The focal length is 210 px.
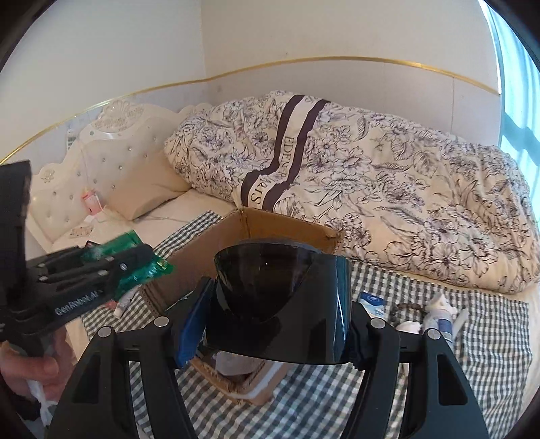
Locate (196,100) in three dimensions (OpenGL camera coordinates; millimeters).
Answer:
(-585, 1007, -1371)

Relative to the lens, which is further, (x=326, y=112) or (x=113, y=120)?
(x=113, y=120)

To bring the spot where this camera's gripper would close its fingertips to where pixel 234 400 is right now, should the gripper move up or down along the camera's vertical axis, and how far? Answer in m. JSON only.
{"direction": "down", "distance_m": 0.231}

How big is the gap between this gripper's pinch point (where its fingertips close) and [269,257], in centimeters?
4.6

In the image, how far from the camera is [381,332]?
69 millimetres

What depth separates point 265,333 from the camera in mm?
86

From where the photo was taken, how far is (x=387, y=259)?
0.410m

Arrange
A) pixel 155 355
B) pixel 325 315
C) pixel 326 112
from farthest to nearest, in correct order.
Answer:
pixel 326 112 → pixel 325 315 → pixel 155 355

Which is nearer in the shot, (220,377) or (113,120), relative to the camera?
(220,377)

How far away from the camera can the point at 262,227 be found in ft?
1.404

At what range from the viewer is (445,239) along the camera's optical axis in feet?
1.148

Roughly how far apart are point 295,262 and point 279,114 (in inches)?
31.09

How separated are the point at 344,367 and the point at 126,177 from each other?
45.59 inches

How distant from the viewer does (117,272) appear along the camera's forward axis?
12.4 centimetres

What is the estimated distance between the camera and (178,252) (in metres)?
0.330

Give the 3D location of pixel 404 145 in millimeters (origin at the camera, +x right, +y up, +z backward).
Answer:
(451, 274, -551)

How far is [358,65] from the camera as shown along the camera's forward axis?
802mm

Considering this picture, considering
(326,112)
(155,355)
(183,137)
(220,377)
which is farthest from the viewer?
(183,137)

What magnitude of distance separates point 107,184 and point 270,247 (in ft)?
4.130

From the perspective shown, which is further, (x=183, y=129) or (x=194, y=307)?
(x=183, y=129)

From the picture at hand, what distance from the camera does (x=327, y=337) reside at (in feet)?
0.257

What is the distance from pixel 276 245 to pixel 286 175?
64.9 cm

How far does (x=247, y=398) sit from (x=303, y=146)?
73.1 centimetres

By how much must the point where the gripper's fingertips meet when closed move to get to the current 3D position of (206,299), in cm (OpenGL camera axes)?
(-3.3, 0.0, 3.1)

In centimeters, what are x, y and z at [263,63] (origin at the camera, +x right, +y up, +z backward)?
(-3.8, 109.3, -108.5)

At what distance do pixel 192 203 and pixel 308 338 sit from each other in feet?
2.632

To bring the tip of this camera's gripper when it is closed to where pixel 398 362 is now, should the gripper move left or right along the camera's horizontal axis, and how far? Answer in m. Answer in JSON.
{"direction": "right", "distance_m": 0.044}
